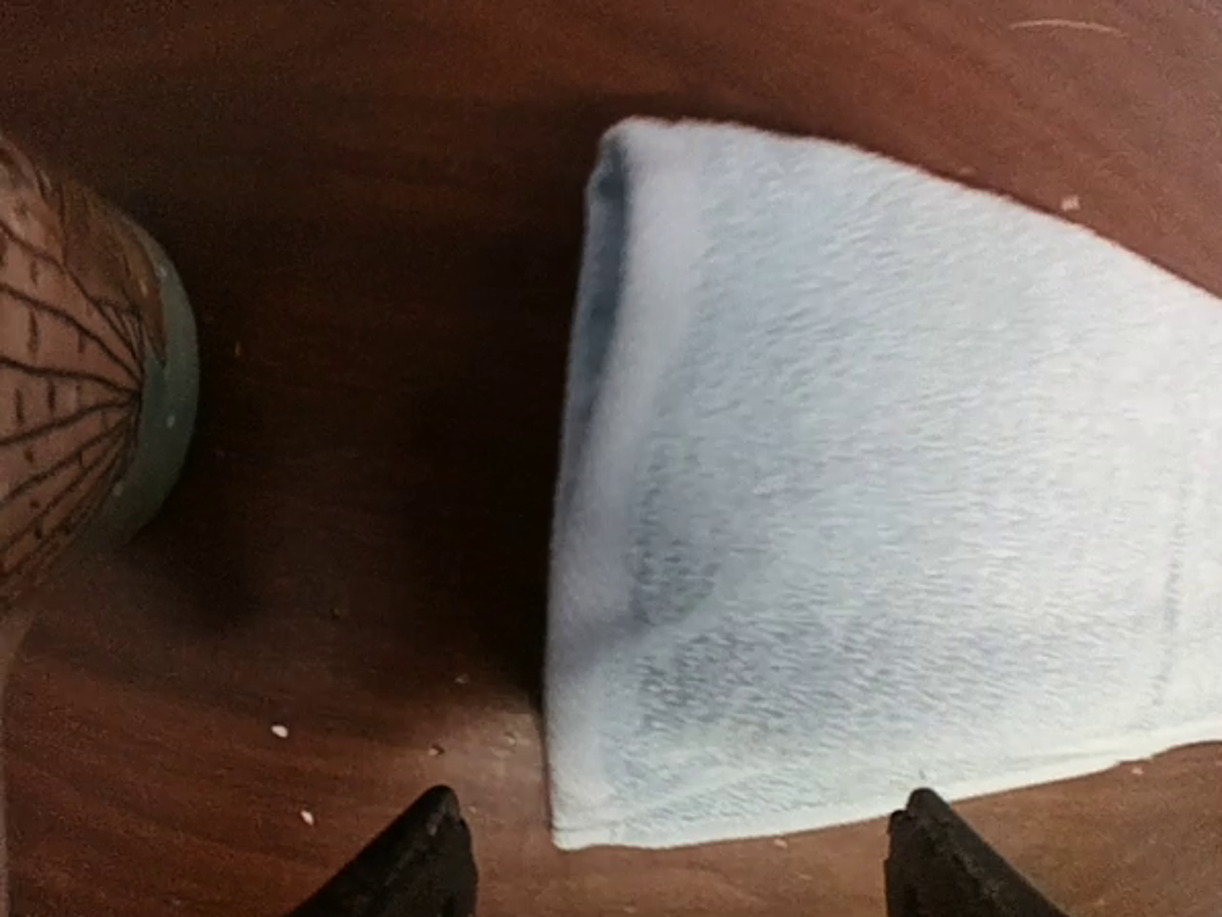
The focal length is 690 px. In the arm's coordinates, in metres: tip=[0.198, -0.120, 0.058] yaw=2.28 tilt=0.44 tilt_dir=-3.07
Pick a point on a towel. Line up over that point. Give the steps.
Towel: at (935, 491)
Going straight down, the gripper lands at: (619, 707)
Gap right in the picture ≈ 0.072 m
Gap up in the picture ≈ 0.045 m
Picture right, in the arm's axes = (cos(yaw), sin(yaw)) = (cos(2.28), sin(2.28)) = (-0.651, 0.759)
Picture up, in the arm's axes = (-sin(yaw), cos(yaw)) = (-0.759, -0.651)
Move = gap right × picture right + gap up × picture up = 0.072 × (-0.651, 0.759) + 0.045 × (-0.759, -0.651) = (-0.081, 0.025) m
New position = tip + move = (0.198, -0.120) + (-0.081, 0.025) = (0.117, -0.095) m
Length of the move = √((-0.081)² + 0.025²) = 0.085 m
Lined up already (within 0.02 m)? 0.085 ≥ 0.02, so no
